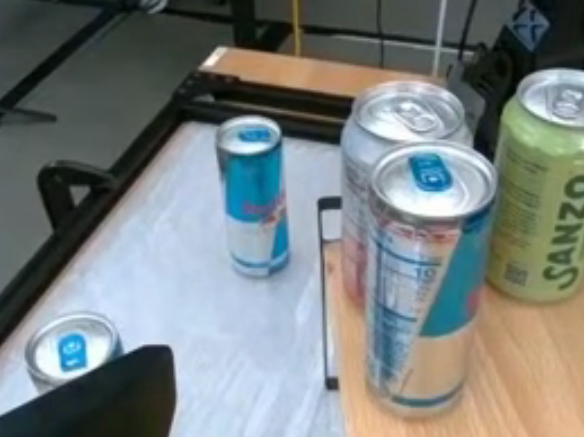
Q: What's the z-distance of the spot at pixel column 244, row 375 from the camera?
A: 22.6 in.
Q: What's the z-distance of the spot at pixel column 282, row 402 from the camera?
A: 21.7 in.
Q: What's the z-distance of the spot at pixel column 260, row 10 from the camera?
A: 111.7 in.
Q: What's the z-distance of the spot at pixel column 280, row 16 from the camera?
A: 109.9 in.
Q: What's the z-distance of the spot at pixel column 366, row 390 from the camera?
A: 14.8 in.
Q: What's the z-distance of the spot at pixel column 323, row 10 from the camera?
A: 114.2 in.
